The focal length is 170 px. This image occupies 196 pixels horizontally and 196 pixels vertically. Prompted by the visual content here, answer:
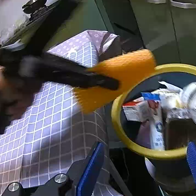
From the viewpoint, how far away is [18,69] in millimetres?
190

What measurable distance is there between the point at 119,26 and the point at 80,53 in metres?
1.015

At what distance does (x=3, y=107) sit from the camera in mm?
220

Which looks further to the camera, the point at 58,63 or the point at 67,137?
the point at 67,137

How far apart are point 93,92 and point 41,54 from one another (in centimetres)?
10.5

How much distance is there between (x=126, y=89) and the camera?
0.277 m

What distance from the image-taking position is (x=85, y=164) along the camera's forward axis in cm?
9.6

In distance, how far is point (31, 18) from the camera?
1762mm

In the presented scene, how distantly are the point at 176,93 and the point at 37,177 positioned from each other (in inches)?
12.63

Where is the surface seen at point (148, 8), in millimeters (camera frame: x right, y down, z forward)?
(237, -473, 770)

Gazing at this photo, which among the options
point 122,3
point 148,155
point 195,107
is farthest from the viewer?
point 122,3

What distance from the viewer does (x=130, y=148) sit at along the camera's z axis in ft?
0.899

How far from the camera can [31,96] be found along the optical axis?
232 millimetres

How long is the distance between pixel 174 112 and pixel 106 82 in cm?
14.7

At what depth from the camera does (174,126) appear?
281 millimetres

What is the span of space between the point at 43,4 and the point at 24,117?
1.772 meters

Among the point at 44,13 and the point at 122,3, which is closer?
the point at 122,3

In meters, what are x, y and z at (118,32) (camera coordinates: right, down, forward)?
(0.175, -0.633, 1.551)

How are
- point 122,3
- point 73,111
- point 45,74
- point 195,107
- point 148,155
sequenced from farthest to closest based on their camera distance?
1. point 122,3
2. point 73,111
3. point 148,155
4. point 195,107
5. point 45,74

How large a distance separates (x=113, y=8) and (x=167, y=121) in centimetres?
126.2

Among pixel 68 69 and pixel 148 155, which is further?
pixel 148 155

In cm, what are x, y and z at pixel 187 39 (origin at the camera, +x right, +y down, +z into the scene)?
(36.7, -25.7, 61.7)

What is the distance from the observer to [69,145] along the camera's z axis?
281 millimetres
